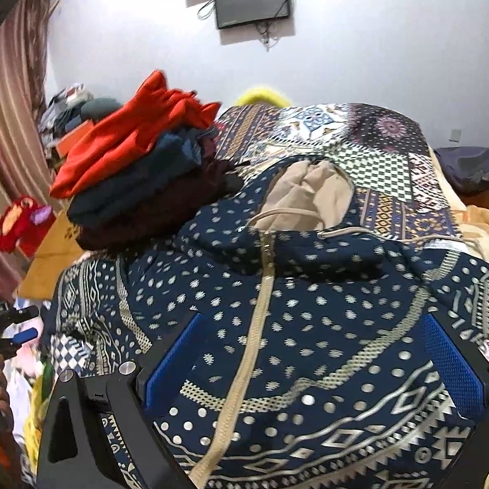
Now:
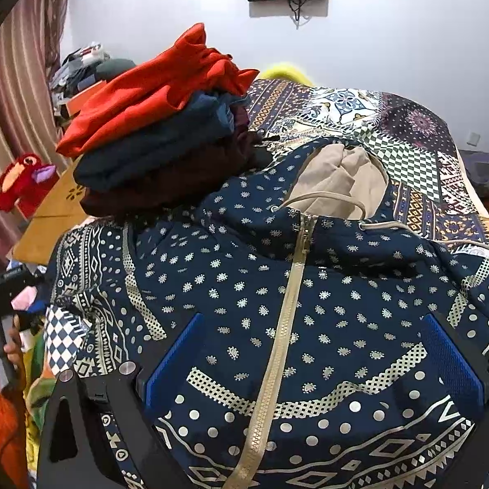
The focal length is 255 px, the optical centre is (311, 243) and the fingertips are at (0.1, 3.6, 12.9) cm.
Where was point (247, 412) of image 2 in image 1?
[217, 407]
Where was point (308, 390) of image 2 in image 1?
[272, 388]
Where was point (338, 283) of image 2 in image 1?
[304, 291]
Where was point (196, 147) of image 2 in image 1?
[171, 181]
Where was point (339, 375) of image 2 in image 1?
[299, 373]
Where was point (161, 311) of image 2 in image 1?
[149, 328]
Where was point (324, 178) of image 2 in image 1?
[283, 195]
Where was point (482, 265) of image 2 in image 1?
[447, 257]
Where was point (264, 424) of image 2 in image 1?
[230, 418]
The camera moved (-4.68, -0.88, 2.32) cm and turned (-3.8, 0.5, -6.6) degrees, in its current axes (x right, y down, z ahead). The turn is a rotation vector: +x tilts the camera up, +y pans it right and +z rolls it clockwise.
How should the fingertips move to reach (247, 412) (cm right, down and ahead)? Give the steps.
Match in image 1: (217, 407)
Lens distortion: too large to triangulate
Depth ≈ 15.3 cm
Right of the camera ≈ -4.7 cm
Down from the camera ≈ 12.4 cm
From the fingertips = (right, down, depth) - fingertips = (-4.7, 12.4, 15.3) - (0.1, 3.6, 12.9) = (-4.8, 8.8, 2.4) cm
Between the fingers? no
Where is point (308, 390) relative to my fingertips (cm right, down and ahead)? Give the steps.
Match in image 1: (272, 388)
Lens distortion: too large to triangulate
Depth ≈ 17.6 cm
Right of the camera ≈ -0.2 cm
Down from the camera ≈ 11.6 cm
From the fingertips = (right, down, depth) - fingertips = (-0.2, 11.6, 17.6) - (0.1, 3.6, 12.9) = (-0.3, 8.0, 4.7) cm
Between the fingers? no
